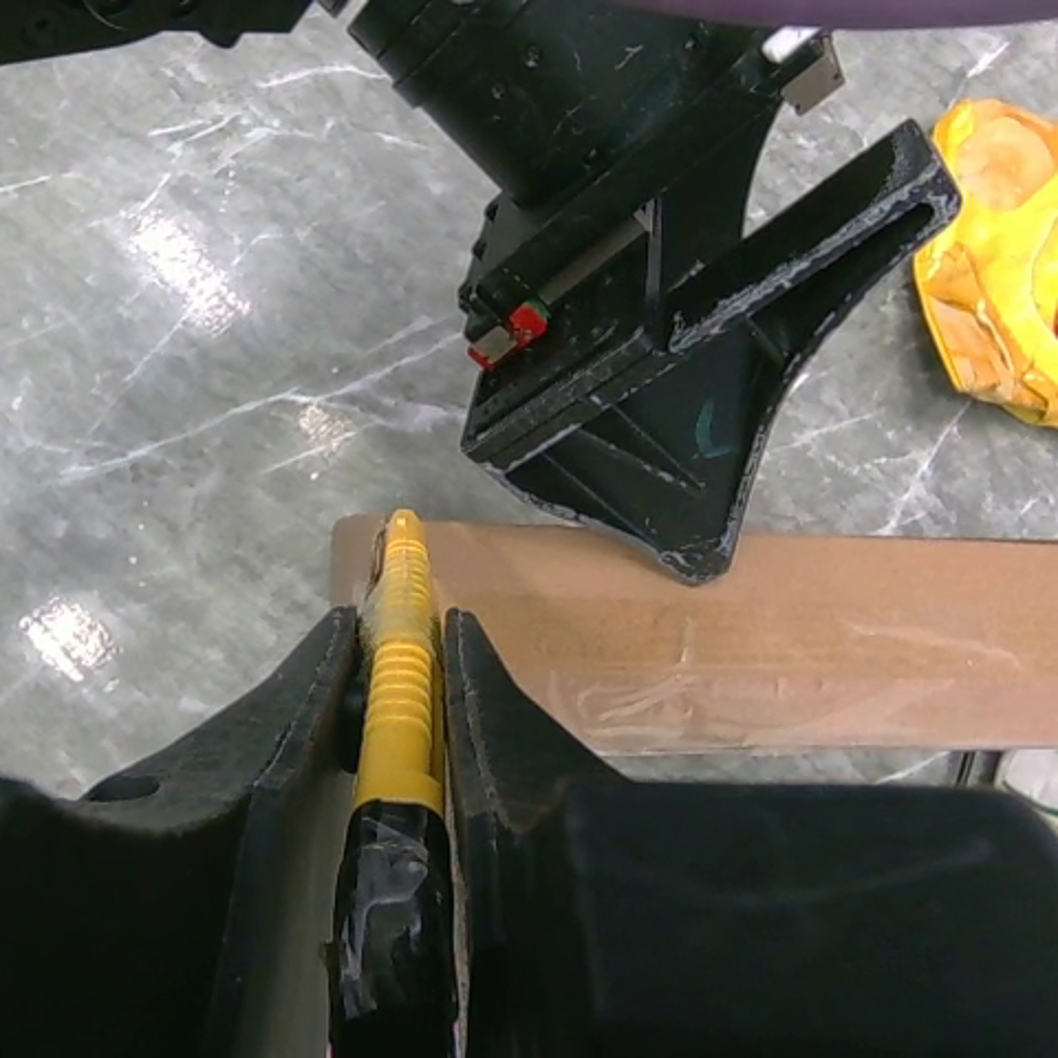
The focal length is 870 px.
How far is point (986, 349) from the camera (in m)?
0.424
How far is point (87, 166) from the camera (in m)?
0.387
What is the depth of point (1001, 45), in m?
0.469
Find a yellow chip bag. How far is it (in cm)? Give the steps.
Location: (1019, 281)
Edges: (1017, 109), (1017, 413)
Apparent size = 413 - 109 = 304 px
Real size: about 15.6 cm
Depth = focal length * real size / apparent size = 870 * 15.6 / 304 = 44.6 cm
